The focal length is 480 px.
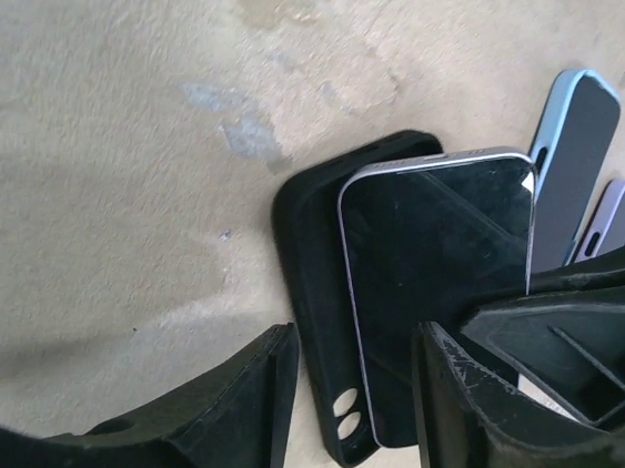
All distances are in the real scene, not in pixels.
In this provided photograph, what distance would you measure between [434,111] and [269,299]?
0.324 feet

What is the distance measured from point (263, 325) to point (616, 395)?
0.151m

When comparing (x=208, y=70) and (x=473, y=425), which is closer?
(x=473, y=425)

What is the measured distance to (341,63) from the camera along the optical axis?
0.513ft

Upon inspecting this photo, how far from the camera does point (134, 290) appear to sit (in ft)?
0.468

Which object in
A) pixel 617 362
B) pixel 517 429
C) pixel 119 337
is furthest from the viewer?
pixel 617 362

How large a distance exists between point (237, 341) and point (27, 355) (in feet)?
0.200

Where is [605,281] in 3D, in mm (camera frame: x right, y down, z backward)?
(123, 20, -184)

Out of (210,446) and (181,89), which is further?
(181,89)

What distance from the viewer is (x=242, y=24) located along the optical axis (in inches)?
5.28

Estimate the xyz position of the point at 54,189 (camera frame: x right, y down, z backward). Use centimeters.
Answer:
(-6.0, -1.0, -12.3)

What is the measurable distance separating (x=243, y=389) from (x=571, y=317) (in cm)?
14.5

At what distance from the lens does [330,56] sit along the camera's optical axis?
0.153m

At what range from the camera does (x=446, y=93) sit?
0.625ft

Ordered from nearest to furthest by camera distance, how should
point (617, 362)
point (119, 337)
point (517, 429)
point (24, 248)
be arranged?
point (517, 429)
point (24, 248)
point (119, 337)
point (617, 362)

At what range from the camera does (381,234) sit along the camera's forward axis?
0.169 m

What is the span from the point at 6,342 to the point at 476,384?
114 millimetres

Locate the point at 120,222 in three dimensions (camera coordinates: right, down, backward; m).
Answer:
(-0.050, -0.003, -0.134)

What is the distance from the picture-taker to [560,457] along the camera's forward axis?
0.119ft

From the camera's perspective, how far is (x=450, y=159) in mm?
157

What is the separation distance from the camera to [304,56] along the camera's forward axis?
148 mm

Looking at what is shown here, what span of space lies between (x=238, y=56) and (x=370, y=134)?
0.187 ft

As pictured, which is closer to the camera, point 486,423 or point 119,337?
point 486,423
